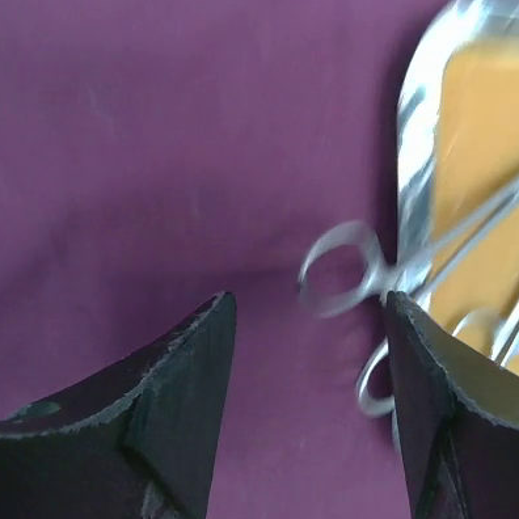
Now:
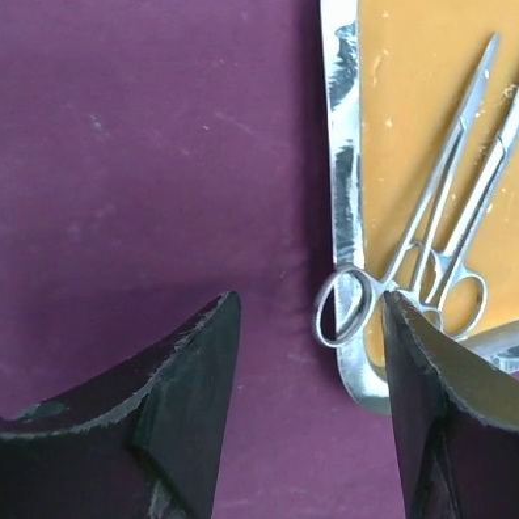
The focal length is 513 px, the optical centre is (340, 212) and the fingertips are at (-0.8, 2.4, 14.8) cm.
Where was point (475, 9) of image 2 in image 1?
out of view
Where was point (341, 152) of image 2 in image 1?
[410, 218]
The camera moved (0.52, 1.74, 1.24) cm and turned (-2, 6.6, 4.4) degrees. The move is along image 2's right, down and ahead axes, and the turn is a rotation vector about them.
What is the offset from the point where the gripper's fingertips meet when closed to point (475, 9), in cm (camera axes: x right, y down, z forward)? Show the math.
In image 1: out of view, so can't triangulate
Depth: about 20.2 cm
Right of the camera = (x - centre x) * depth / focal length = (475 - 340) * 20.2 / 513 = 5.3 cm
Down from the camera = (y - centre y) * depth / focal length = (9 - 212) * 20.2 / 513 = -8.0 cm
From the fingertips = (right, down, depth) - fingertips = (5.3, -8.0, 20.2) - (-0.8, 2.4, 14.8) = (6.1, -10.4, 5.4) cm
If I closed now, would that point be between the fingertips? no
